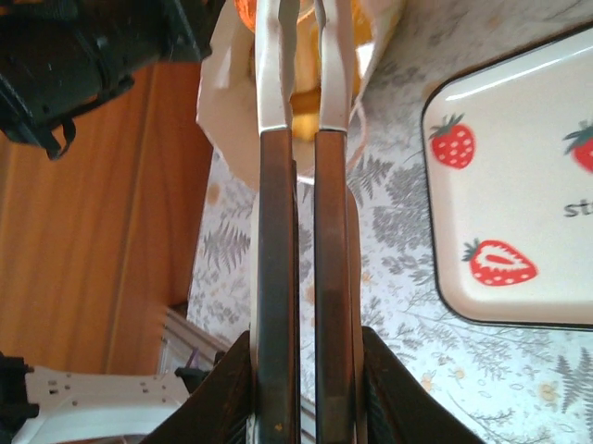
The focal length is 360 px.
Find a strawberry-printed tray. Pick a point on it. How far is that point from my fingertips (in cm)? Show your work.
Where the fingertips would meet: pixel (305, 346), depth ≈ 9.6 cm
Strawberry-printed tray: pixel (507, 127), depth ≈ 36.4 cm
Ahead = object depth - fingertip depth = 36.4 - 9.6 = 26.8 cm
Right of the fingertips ≈ 21.1 cm
Down from the fingertips ≈ -13.2 cm
Distance = sqrt(ahead^2 + right^2 + down^2) = sqrt(26.8^2 + 21.1^2 + (-13.2)^2) = 36.6 cm
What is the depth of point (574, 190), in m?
0.321
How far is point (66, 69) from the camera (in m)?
0.206
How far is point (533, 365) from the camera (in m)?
0.333
